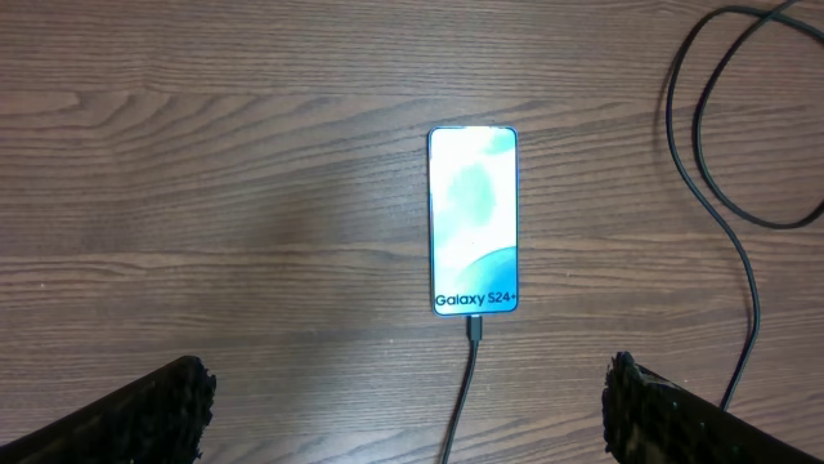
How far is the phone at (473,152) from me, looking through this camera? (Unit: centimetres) Approximately 34.6 cm.
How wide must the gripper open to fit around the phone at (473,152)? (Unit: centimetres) Approximately 7.4 cm.
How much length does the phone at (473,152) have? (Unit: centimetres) Approximately 15.6 cm.
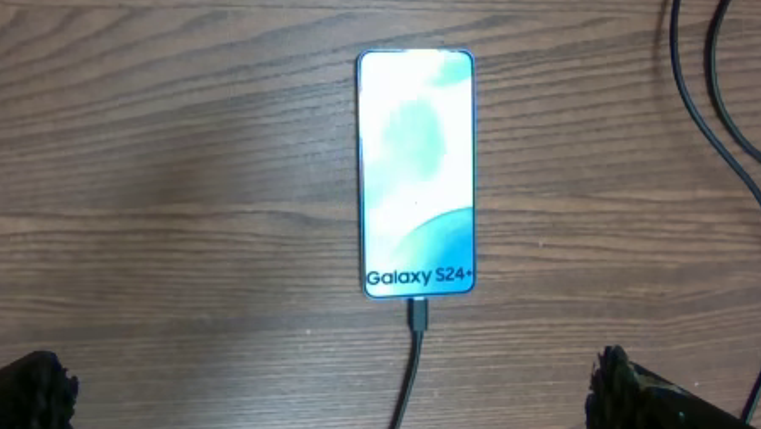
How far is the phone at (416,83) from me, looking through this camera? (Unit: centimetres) Approximately 34.6 cm.
